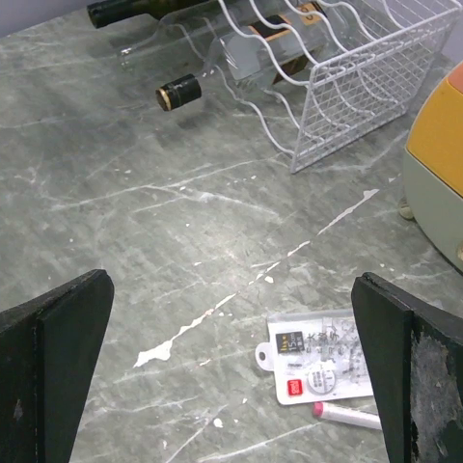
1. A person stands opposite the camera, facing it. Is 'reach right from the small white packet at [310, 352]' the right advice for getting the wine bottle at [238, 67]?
yes
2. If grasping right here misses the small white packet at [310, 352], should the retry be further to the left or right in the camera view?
right
